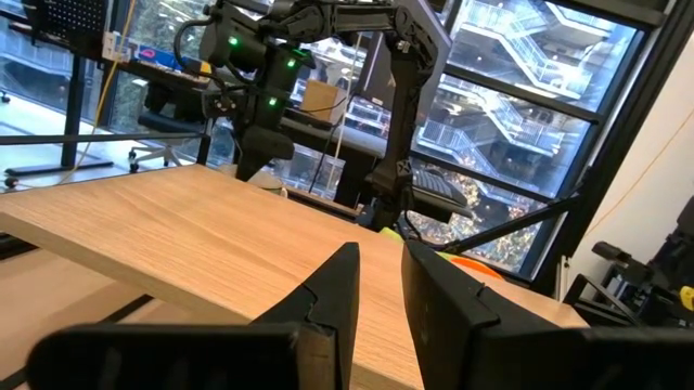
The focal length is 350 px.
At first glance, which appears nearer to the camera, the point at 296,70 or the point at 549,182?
the point at 296,70

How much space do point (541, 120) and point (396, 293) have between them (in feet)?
11.49

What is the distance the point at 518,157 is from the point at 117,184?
3.52 metres

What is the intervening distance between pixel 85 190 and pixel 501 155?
349.4cm

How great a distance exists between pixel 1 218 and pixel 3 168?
9.526 ft

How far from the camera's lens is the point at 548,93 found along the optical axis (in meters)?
3.14

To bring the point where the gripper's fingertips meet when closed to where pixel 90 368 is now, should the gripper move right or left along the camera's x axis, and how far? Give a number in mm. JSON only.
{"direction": "left", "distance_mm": 37}

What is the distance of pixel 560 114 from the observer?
315.8 centimetres

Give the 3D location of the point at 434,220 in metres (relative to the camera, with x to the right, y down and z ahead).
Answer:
(0.300, 0.079, 1.258)

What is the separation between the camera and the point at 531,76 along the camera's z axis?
123.23 inches

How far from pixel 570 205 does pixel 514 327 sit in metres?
0.73

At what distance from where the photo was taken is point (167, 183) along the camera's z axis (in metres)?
0.29

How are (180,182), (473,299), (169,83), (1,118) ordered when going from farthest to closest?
1. (1,118)
2. (169,83)
3. (180,182)
4. (473,299)

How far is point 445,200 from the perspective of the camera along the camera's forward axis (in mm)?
1114

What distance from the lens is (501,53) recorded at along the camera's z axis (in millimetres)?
3128

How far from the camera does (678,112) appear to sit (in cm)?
278.5

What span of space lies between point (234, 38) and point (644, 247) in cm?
378.6

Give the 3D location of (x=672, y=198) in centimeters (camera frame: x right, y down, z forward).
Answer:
(269.4, 0.3, 290.1)

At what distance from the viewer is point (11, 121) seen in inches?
117.52

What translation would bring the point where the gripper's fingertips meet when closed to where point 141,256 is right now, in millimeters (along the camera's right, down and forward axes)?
(-122, 12, 76)

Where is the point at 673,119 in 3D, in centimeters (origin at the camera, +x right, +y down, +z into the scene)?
(260.5, -63.5, 279.8)

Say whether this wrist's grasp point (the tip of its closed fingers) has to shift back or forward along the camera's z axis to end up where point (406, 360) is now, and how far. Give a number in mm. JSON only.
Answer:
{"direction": "forward", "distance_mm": 66}

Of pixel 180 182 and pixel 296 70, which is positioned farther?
pixel 296 70

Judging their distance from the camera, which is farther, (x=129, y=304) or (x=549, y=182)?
(x=549, y=182)

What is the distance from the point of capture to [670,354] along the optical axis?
35 mm

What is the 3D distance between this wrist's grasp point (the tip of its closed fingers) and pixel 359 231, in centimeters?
23.3

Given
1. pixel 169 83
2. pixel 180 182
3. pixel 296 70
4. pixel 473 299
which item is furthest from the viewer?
pixel 169 83
